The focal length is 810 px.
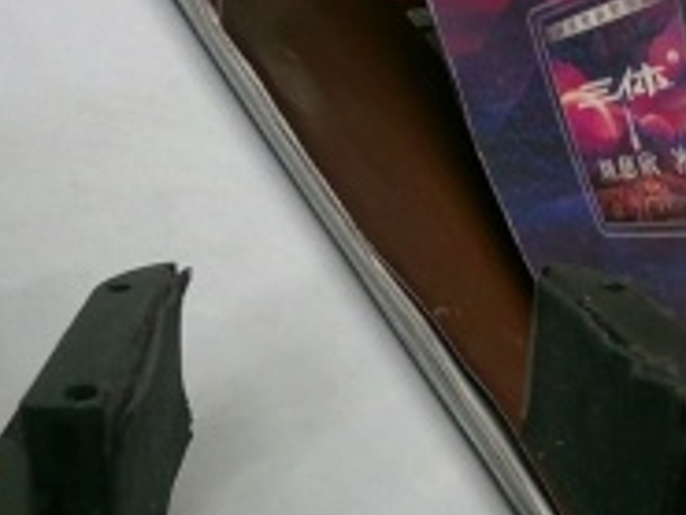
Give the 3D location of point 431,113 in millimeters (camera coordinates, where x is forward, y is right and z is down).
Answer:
(206, 22, -37)

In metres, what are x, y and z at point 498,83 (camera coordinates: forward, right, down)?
(0.198, 0.037, -0.042)

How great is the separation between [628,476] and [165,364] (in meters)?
0.051

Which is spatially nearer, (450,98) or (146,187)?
(146,187)

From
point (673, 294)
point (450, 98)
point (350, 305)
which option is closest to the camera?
point (350, 305)

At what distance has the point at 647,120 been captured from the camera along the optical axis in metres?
0.190

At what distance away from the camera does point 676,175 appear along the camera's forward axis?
189 mm

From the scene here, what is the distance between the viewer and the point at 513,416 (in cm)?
15.8

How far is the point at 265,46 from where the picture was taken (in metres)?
0.190

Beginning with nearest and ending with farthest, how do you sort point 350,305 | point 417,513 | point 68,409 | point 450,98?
point 68,409
point 417,513
point 350,305
point 450,98

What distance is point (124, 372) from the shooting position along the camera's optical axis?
0.245 feet

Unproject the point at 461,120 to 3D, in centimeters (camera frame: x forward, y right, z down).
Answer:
(21.1, 3.0, -3.5)

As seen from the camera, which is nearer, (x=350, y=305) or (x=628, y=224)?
(x=350, y=305)

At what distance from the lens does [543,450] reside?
10.0 cm

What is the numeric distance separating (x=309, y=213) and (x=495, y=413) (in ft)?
0.189

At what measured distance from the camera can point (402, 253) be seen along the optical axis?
0.171 meters

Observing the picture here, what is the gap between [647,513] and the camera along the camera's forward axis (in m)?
0.078

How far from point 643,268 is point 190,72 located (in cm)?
11.5

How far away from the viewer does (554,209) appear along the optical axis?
0.640 ft

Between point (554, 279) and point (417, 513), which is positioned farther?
point (417, 513)

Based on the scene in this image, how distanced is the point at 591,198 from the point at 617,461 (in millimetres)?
120

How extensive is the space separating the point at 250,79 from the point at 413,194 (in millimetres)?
45
